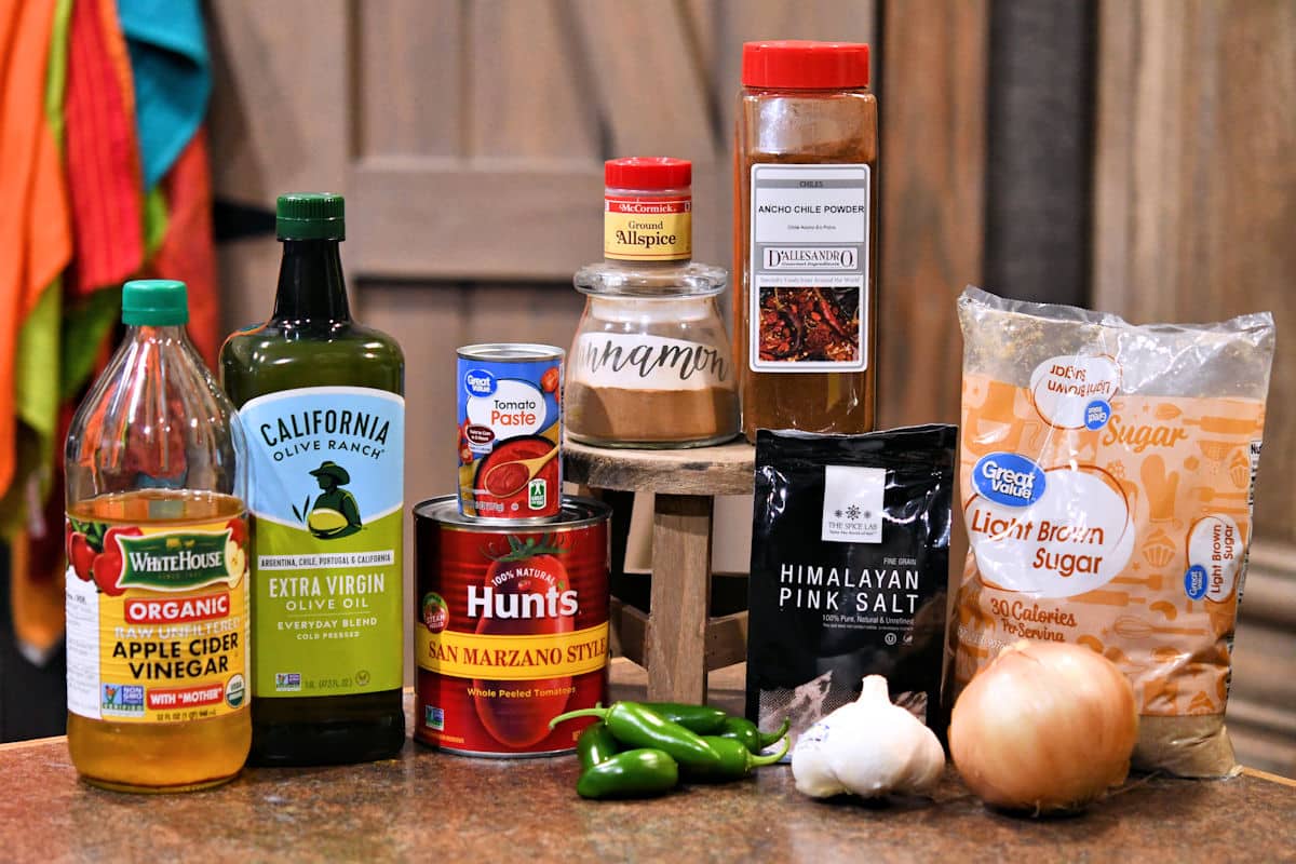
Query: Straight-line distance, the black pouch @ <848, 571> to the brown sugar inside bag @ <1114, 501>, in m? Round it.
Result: Around 0.14 meters
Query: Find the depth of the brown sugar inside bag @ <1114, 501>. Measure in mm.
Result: Around 1253 millimeters
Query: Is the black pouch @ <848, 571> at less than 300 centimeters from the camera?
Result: Yes
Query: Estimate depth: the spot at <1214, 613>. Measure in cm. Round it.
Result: Around 126 centimeters
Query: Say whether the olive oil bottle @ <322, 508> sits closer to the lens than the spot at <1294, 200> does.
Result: Yes
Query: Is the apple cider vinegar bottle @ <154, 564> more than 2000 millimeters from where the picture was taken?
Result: No
